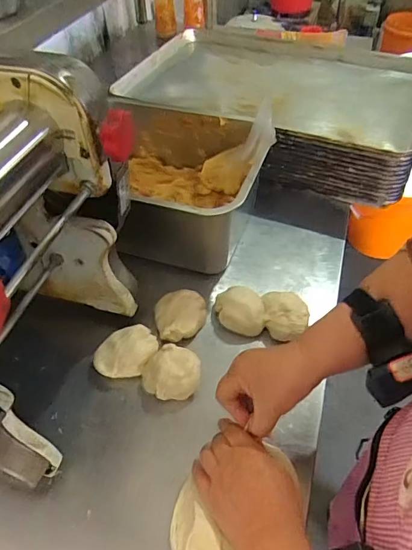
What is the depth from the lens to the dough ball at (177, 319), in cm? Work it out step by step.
Edge pixels: (180, 289), (179, 342)
Actual size across the view: about 7.6 cm
Size in pixels = sqrt((180 - 179)^2 + (342 - 289)^2) = 53 px
Focal length: about 420 px
Depth = focal length * actual size / size in pixels = 420 * 7.6 / 53 = 60.2 cm
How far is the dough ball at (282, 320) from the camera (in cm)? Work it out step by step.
Edge pixels: (285, 291), (285, 342)
Actual size across the view: about 7.3 cm
Size in pixels = 342 - 291 = 51 px
Depth = focal length * actual size / size in pixels = 420 * 7.3 / 51 = 60.1 cm
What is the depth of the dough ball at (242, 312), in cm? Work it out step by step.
Edge pixels: (240, 286), (240, 335)
Actual size across the view: about 7.1 cm
Size in pixels = 335 - 286 = 49 px
Depth = focal length * actual size / size in pixels = 420 * 7.1 / 49 = 60.9 cm
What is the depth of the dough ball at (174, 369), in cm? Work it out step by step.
Edge pixels: (141, 374), (200, 374)
Actual size across the view: about 7.6 cm
Size in pixels = 200 - 141 = 59 px
Depth = focal length * actual size / size in pixels = 420 * 7.6 / 59 = 54.1 cm
